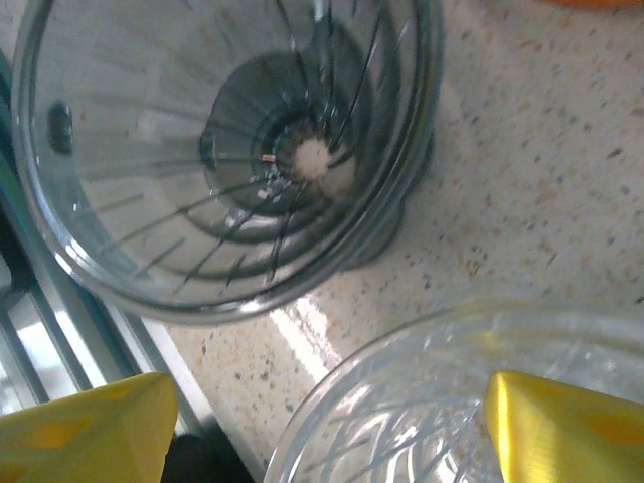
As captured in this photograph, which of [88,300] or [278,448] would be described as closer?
[278,448]

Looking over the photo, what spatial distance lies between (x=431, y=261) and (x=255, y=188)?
79mm

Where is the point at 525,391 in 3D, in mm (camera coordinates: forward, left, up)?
(77, -40, -29)

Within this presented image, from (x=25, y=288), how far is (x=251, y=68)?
17.1cm

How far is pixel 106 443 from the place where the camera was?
66mm

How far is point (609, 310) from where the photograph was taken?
12.9 cm

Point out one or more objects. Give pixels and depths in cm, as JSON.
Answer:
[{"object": "dripper", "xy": [231, 151], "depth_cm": 17.0}]

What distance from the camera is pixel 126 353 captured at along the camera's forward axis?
19.2cm

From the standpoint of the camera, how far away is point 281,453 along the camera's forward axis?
0.530 feet

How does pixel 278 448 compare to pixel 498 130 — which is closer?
pixel 498 130

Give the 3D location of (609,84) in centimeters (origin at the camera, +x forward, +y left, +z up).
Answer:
(13.0, -9.5, 5.4)

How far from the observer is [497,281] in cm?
14.0

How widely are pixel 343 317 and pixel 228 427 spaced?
0.074 m

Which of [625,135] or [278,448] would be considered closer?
[625,135]

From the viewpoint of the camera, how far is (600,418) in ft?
0.227

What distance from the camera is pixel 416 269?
149 millimetres

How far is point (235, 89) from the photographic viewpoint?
16.9cm

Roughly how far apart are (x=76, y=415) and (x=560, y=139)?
0.156 m
